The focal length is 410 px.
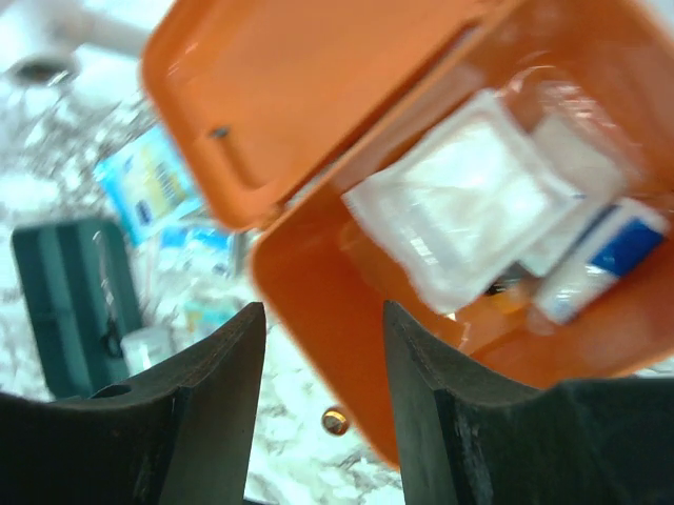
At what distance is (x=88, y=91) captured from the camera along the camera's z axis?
0.424 metres

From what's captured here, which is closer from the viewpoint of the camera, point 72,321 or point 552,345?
point 552,345

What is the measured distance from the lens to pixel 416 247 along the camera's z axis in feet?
0.810

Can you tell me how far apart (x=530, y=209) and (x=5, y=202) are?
1.949 ft

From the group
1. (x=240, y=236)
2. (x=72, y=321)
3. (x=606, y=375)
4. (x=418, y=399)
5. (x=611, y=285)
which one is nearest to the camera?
(x=418, y=399)

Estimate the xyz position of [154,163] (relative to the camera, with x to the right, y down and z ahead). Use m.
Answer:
(-0.177, -0.087, 0.392)

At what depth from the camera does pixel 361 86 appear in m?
0.216

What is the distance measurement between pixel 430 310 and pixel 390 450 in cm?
12.3

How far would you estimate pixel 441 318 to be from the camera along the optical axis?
12.76 inches

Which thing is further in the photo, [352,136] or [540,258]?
[540,258]

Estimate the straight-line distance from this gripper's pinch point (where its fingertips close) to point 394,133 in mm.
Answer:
112

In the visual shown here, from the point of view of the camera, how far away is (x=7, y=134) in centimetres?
48.4

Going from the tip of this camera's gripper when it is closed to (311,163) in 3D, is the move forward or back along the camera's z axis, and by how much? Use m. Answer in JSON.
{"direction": "forward", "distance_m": 0.066}

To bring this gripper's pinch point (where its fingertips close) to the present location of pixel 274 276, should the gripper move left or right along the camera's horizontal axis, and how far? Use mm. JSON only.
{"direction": "left", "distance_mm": 34}

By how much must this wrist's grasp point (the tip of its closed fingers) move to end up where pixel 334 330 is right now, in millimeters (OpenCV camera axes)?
(3, 29, 118)

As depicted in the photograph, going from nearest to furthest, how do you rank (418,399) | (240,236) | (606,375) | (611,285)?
1. (418,399)
2. (606,375)
3. (611,285)
4. (240,236)

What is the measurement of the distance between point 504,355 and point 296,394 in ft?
0.654

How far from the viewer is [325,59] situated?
0.785 ft

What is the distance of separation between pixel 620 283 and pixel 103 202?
474mm

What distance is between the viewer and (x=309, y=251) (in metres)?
0.296

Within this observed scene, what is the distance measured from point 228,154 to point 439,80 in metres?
0.144

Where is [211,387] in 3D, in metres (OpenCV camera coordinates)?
(-0.026, 0.027, 0.084)

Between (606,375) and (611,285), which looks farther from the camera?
(611,285)

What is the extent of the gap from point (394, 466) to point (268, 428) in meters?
0.225

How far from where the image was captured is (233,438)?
0.100 meters

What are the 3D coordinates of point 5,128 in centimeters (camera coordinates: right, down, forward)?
(-39.6, -14.9, 48.4)

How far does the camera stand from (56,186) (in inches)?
18.46
